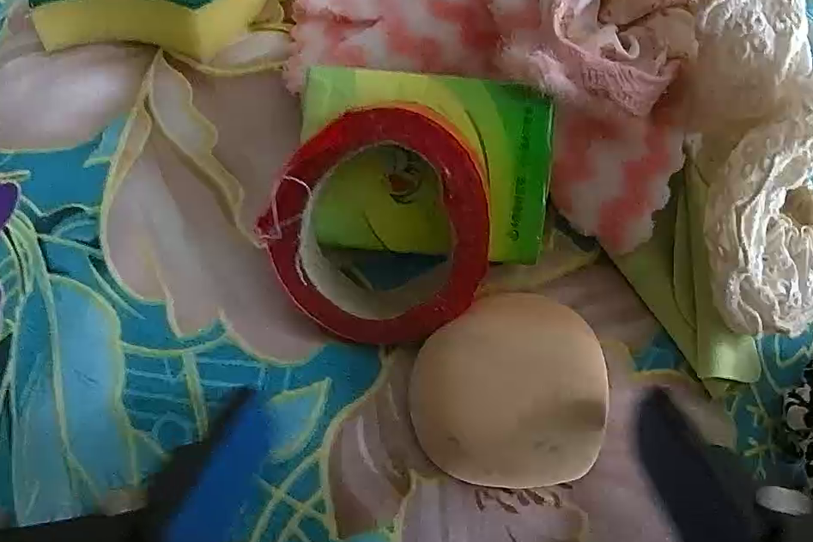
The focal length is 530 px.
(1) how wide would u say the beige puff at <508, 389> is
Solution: 1.9 inches, roughly.
